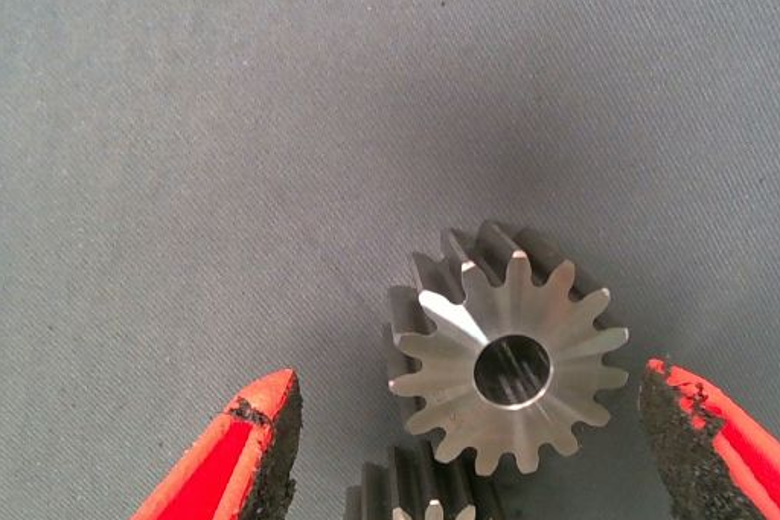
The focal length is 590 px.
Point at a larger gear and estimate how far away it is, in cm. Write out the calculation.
Pixel: (498, 368)
Edges: (395, 348), (616, 348)
Apparent size = 616 - 395 = 221 px
Actual size ≈ 4.4 cm
Distance from the camera = focal length · actual size / apparent size = 590 · 4.4 / 221 = 11.7 cm
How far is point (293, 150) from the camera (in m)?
0.13
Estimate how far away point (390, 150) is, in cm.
13.5
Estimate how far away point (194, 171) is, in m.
0.13
